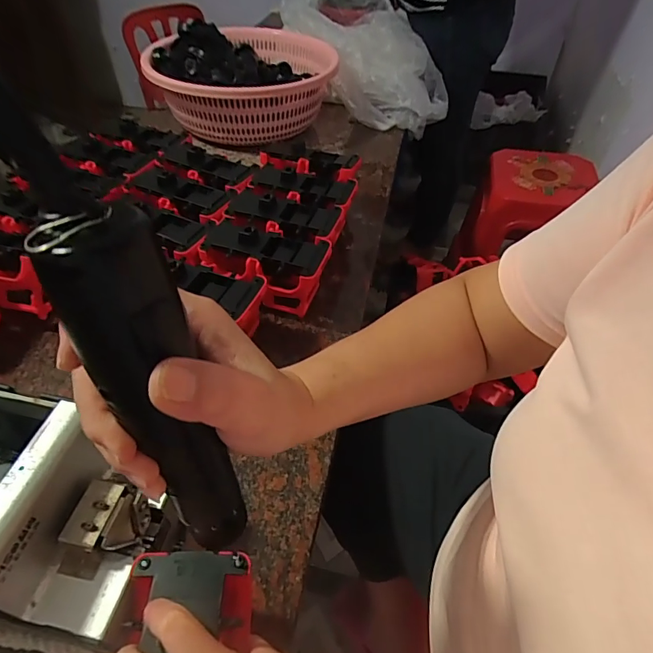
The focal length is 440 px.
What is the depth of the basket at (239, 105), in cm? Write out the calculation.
Edges: (140, 66), (338, 66)
Physical size ≈ 41.3 cm
Size in pixels = 338 − 140 = 198 px
Depth = focal length × physical size ÷ size in pixels = 440 × 41.3 ÷ 198 = 91.8 cm
